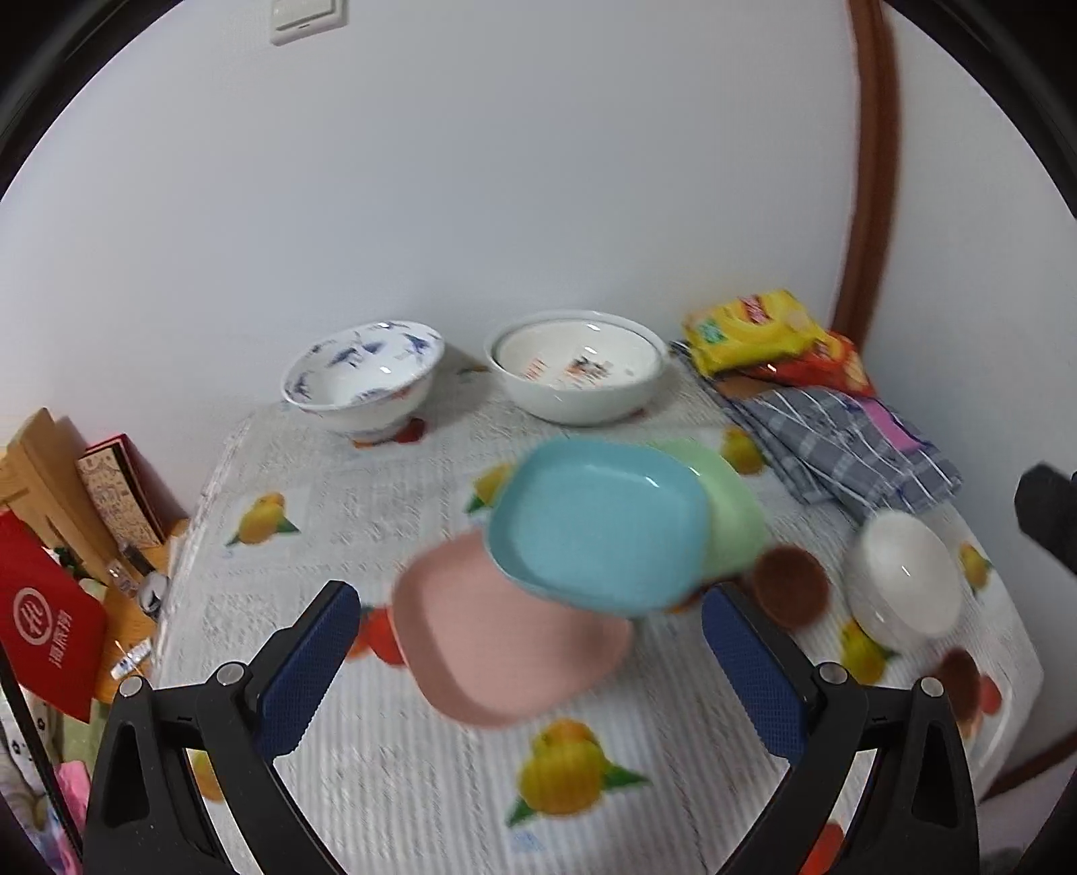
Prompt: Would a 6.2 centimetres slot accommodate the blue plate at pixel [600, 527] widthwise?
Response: no

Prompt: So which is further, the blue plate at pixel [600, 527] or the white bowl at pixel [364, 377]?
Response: the white bowl

